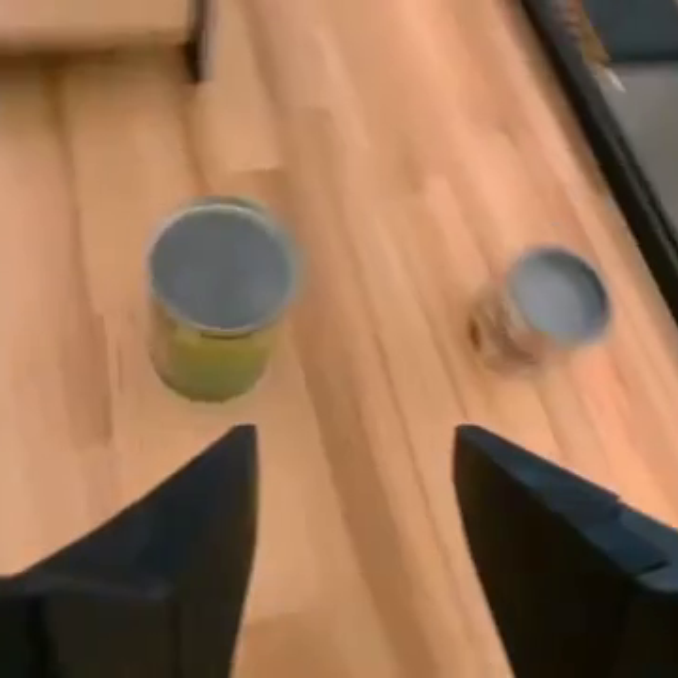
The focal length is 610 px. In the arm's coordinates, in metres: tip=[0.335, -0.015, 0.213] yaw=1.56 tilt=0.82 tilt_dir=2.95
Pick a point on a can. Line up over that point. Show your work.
Can: at (225, 255)
Where the gripper would land: (239, 566)
Gap right in the picture ≈ -0.022 m
Gap up in the picture ≈ 0.120 m
Picture right, in the arm's axes = (cos(yaw), sin(yaw)) = (cos(1.56), sin(1.56)) = (0.011, 1.000)
Picture up, in the arm's axes = (-sin(yaw), cos(yaw)) = (-1.000, 0.011)
Move = gap right · picture right + gap up · picture up = -0.022 · (0.011, 1.000) + 0.120 · (-1.000, 0.011) = (-0.120, -0.021) m
New position = tip + move = (0.335, -0.015) + (-0.120, -0.021) = (0.215, -0.036) m
Length of the move = √((-0.120)² + (-0.021)²) = 0.122 m
Lined up already (within 0.02 m)? 0.122 ≥ 0.02, so no
